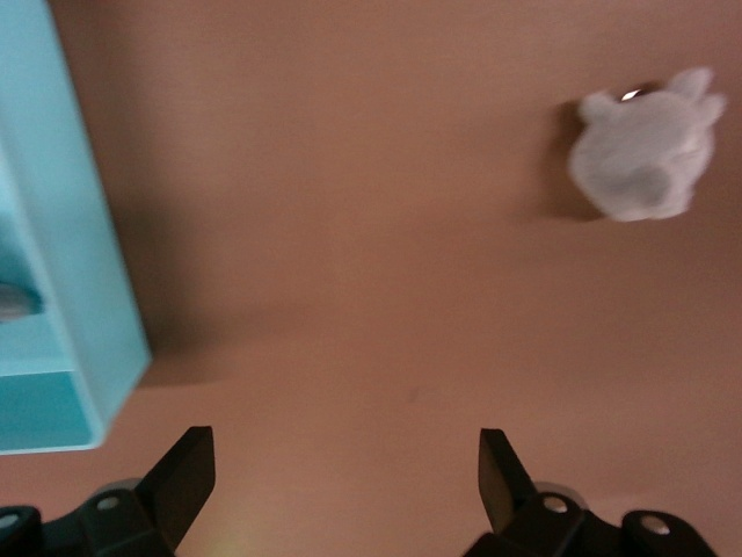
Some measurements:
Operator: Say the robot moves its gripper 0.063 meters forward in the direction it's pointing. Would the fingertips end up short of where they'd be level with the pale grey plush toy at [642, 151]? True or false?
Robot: true
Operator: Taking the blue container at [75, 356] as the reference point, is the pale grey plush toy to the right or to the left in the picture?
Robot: right
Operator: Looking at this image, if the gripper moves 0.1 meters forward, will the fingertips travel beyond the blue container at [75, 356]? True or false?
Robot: false
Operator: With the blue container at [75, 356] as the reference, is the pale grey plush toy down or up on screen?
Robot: up
